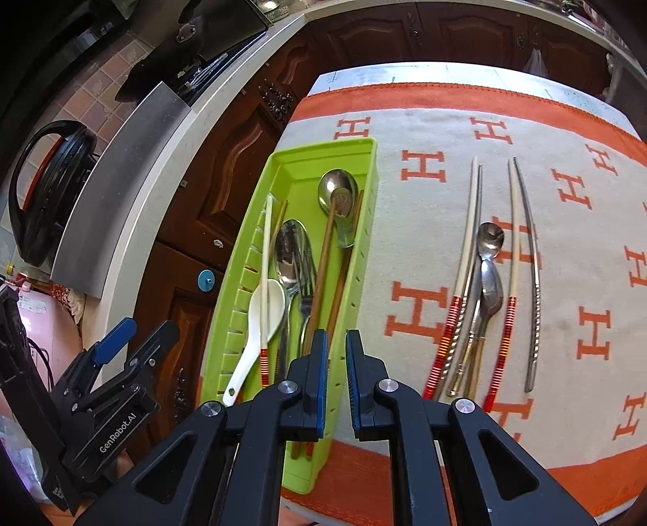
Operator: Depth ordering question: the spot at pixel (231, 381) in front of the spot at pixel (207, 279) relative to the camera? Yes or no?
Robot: Yes.
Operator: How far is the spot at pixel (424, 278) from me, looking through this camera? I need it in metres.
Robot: Around 0.195 m.
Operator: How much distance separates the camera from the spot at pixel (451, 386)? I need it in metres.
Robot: Around 0.160 m.
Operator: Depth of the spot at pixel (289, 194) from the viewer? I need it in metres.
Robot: Around 0.274 m.
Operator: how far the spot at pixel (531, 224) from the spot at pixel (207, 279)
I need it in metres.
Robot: Around 0.447 m.
